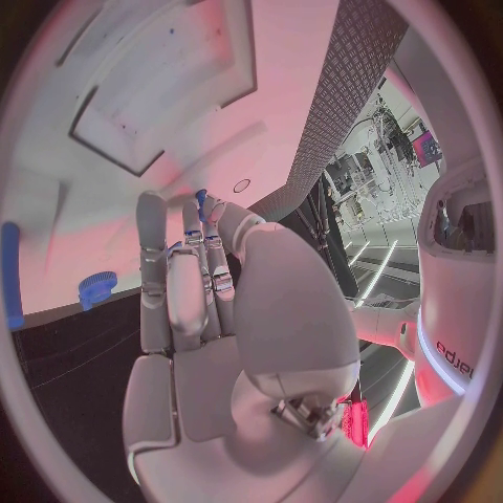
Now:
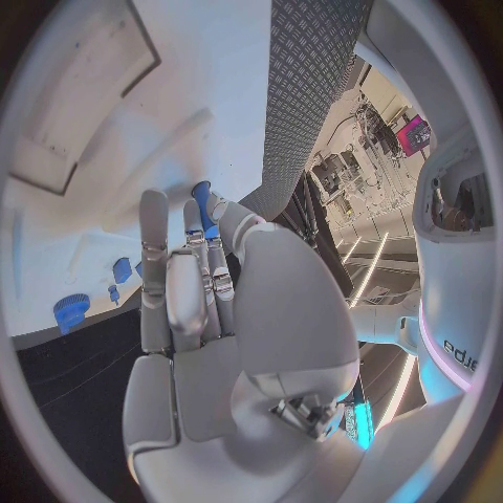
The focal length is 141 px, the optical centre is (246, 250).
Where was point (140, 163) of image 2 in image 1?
[203, 159]
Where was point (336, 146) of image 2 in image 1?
[351, 146]
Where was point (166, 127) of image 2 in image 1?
[230, 132]
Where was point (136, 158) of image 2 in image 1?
[201, 154]
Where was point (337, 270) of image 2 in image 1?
[344, 272]
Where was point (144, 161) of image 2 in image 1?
[206, 158]
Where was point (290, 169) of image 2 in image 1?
[312, 169]
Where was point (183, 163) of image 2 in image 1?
[234, 163]
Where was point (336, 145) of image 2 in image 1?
[351, 145]
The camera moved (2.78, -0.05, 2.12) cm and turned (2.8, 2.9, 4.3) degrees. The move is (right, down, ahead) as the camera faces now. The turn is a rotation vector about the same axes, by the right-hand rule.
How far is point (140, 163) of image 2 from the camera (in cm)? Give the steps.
Same point in image 1: (203, 159)
Lens distortion: too large to triangulate
Depth by eye ≈ 6.7 cm
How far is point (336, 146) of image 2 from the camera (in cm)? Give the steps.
Same point in image 1: (351, 146)
Lens distortion: too large to triangulate
Depth by eye ≈ 189.4 cm
